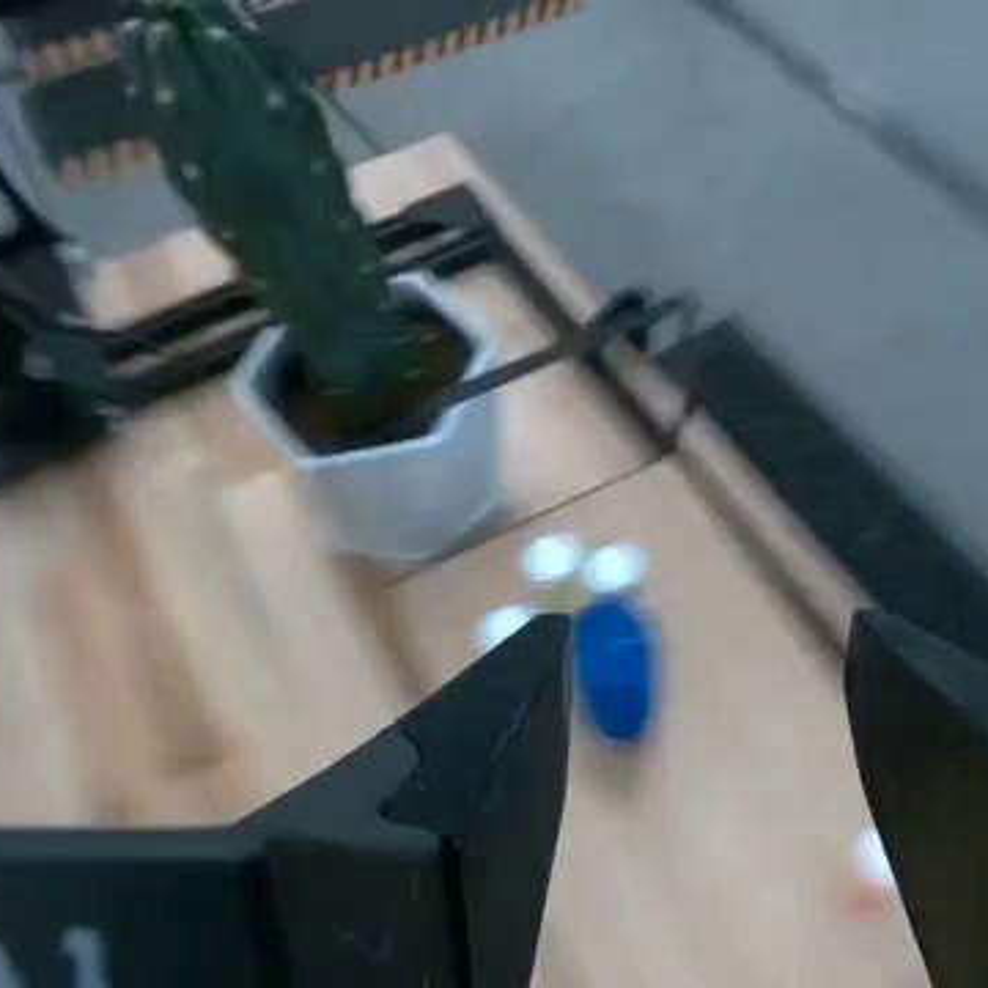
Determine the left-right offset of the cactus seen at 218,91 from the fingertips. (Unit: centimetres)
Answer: Left: 16.0 centimeters.
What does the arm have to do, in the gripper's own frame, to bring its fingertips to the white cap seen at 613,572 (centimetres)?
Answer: Left: 1.7 centimeters; down: 14.3 centimeters; forward: 32.2 centimeters.
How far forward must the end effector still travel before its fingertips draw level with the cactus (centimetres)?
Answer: Around 25.8 centimeters.
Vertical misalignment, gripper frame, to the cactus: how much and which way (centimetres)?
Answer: Up: 8.1 centimeters.
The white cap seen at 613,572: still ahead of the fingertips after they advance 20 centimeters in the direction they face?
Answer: Yes.
